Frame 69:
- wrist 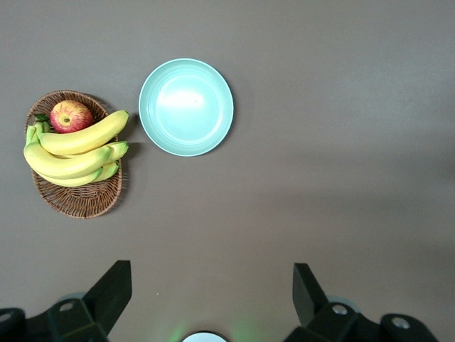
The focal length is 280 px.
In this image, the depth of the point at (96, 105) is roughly 56.9 cm.
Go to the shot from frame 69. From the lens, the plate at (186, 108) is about 58.8 cm away.
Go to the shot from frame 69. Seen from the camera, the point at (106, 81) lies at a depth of 59.0 cm.
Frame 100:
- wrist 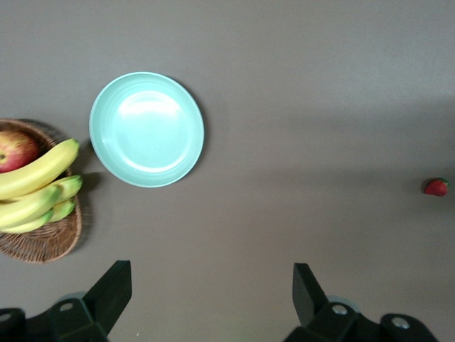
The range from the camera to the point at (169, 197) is 53.2 cm.
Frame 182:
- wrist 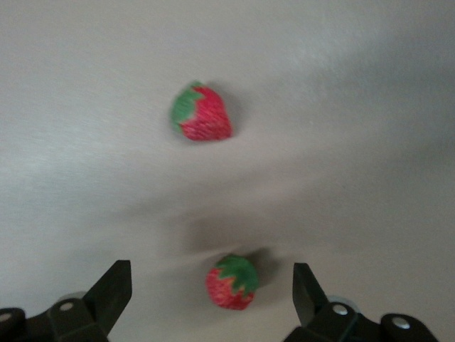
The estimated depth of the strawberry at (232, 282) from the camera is 16.0 cm.
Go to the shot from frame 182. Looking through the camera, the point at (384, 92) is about 16.0 cm away.
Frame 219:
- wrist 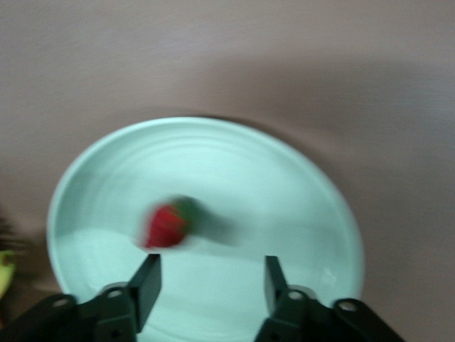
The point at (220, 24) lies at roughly 15.1 cm from the camera.
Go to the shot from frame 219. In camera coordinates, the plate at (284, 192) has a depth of 17.1 cm.
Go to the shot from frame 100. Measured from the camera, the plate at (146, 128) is 49.3 cm away.
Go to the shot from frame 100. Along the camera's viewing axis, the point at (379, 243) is 54.7 cm out.
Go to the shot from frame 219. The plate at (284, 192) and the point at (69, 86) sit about 15.1 cm from each other.
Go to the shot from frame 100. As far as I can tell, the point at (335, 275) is 56.8 cm from the camera.
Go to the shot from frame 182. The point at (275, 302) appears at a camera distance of 18.9 cm.
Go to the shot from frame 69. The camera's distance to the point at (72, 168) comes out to 51.8 cm.
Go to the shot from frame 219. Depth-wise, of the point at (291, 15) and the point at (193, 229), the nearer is the point at (291, 15).
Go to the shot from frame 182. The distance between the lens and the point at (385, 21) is 15.3 cm.
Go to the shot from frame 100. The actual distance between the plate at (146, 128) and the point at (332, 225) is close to 39.8 cm.
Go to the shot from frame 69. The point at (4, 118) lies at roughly 61.6 cm from the camera.
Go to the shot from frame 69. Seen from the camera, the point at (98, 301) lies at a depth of 11.5 cm.
